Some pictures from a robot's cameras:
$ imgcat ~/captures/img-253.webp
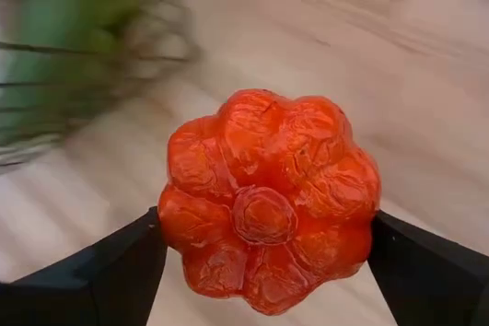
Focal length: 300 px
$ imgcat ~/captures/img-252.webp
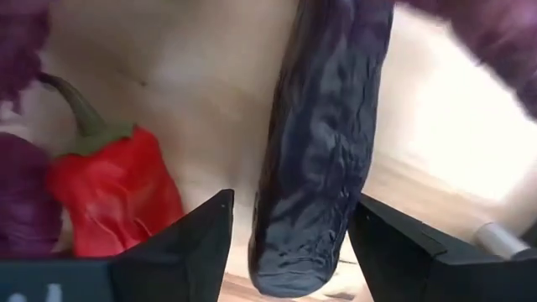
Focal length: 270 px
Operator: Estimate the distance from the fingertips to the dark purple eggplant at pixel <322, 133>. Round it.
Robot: 0.04 m
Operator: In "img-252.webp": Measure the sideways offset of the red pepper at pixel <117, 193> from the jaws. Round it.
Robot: left 0.06 m
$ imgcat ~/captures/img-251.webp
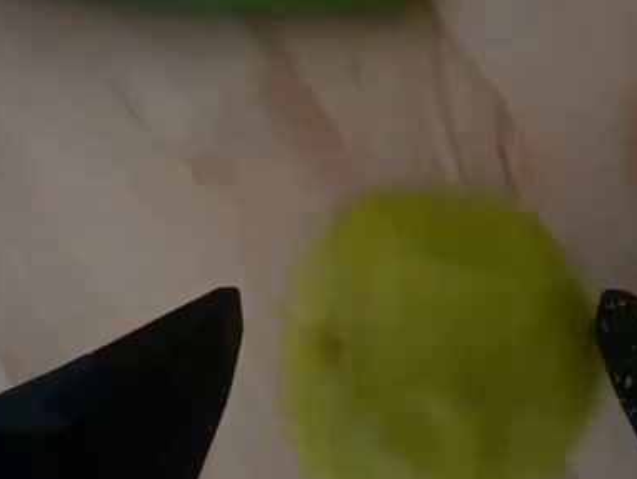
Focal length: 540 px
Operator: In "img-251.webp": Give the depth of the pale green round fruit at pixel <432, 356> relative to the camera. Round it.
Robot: 0.11 m
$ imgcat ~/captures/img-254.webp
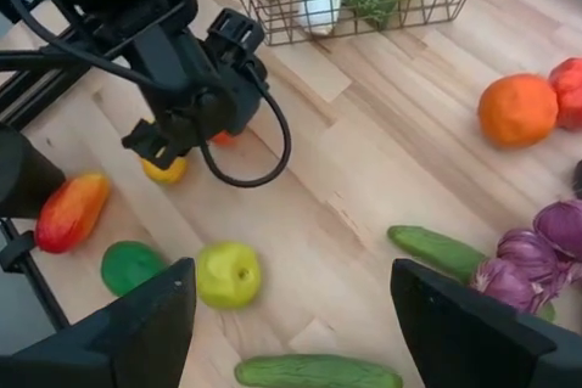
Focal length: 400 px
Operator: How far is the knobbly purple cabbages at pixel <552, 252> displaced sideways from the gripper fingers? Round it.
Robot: right 0.24 m
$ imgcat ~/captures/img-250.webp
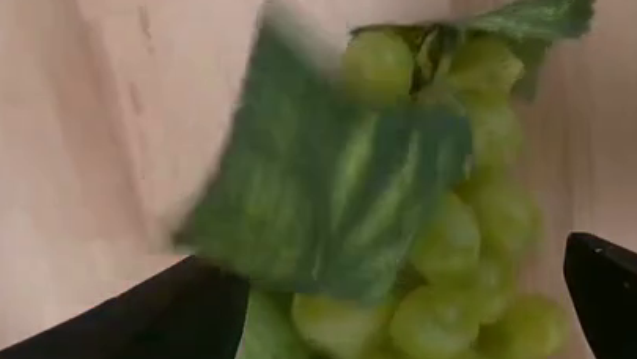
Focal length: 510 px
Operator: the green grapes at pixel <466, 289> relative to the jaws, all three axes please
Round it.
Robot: right 0.01 m, then down 0.00 m, then back 0.01 m
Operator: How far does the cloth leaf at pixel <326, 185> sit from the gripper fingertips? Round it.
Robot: 0.04 m
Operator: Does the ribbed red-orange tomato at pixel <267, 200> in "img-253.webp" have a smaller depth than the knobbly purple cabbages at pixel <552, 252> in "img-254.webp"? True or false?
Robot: true
